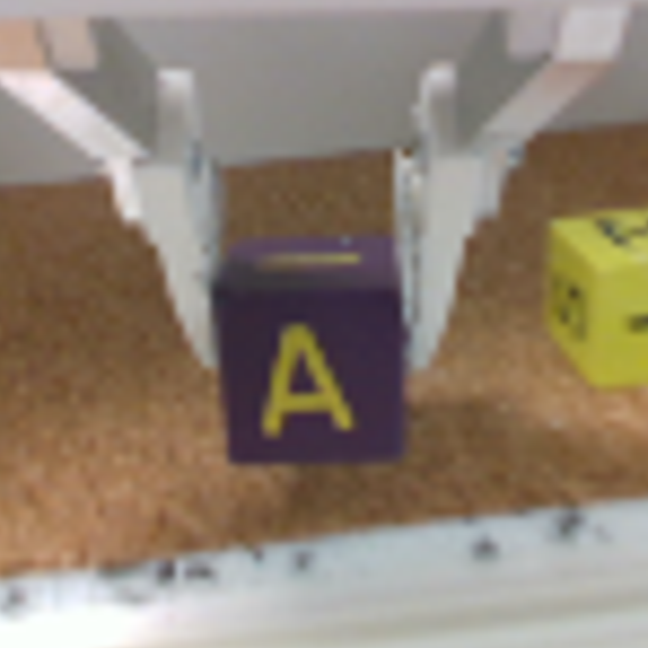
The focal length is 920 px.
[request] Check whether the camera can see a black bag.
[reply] nope
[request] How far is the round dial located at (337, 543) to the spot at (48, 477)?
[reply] The camera can't see the round dial from here.
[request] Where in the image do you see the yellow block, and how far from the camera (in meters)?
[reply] (634, 293), 0.218 m
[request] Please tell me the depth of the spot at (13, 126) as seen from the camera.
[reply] It's roughly 0.437 m from the lens.
